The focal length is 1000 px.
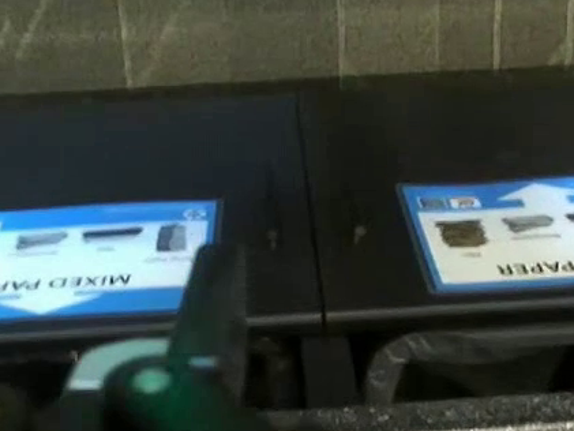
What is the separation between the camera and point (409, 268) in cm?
89.4

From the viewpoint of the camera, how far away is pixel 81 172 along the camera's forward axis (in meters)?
1.14

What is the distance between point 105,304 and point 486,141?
0.50m

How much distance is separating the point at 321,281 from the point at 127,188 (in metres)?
0.30

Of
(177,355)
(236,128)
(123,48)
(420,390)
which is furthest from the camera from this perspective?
(123,48)

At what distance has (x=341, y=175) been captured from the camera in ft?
3.58

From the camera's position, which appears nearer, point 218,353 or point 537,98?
point 218,353

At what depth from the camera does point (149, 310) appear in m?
0.86

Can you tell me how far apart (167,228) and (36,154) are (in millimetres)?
287

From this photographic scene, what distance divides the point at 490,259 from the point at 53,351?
38.5 cm

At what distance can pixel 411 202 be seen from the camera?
3.330 feet

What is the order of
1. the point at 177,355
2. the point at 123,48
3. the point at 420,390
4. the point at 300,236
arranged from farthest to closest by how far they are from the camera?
the point at 123,48 > the point at 300,236 > the point at 420,390 > the point at 177,355

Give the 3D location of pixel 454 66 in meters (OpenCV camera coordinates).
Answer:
(0.242, -0.216, 1.421)

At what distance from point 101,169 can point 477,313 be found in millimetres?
506

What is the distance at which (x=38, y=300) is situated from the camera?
885 millimetres

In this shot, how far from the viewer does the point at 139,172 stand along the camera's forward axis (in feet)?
3.71

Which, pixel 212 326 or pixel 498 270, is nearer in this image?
pixel 212 326

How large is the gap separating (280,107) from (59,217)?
372 mm

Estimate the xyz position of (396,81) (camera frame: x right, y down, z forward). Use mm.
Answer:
(157, -194, 1421)

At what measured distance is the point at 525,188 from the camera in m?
1.02

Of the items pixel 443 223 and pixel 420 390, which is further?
pixel 443 223

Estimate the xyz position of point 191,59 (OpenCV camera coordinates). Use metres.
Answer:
(-0.135, -0.223, 1.413)

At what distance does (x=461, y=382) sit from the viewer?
2.815 feet
